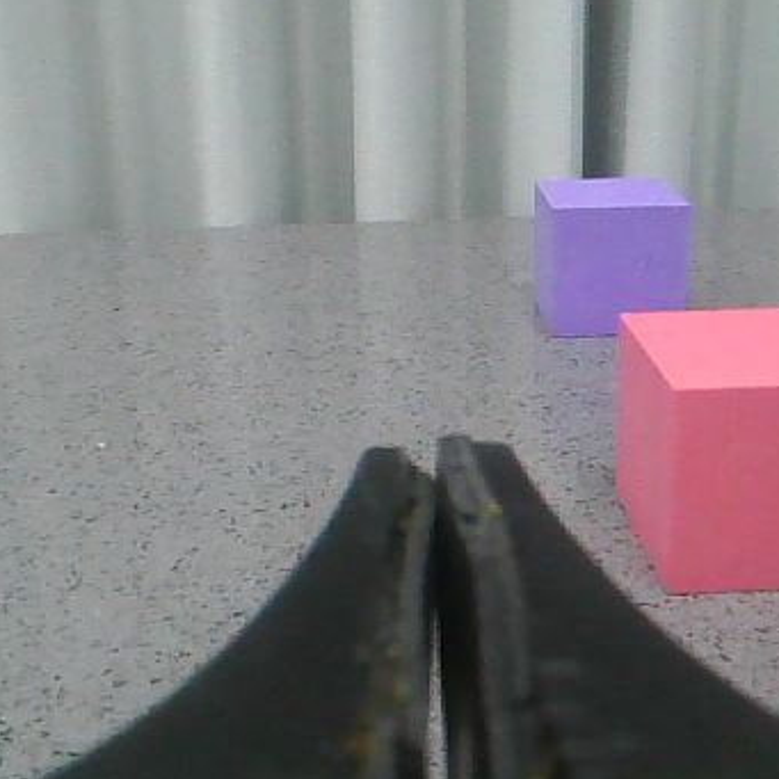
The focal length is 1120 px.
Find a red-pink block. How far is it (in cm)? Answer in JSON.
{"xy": [757, 446], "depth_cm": 29.7}
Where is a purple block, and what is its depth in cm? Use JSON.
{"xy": [611, 254], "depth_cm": 49.7}
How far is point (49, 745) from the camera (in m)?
0.255
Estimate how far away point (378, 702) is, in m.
0.067
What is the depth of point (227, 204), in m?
0.720
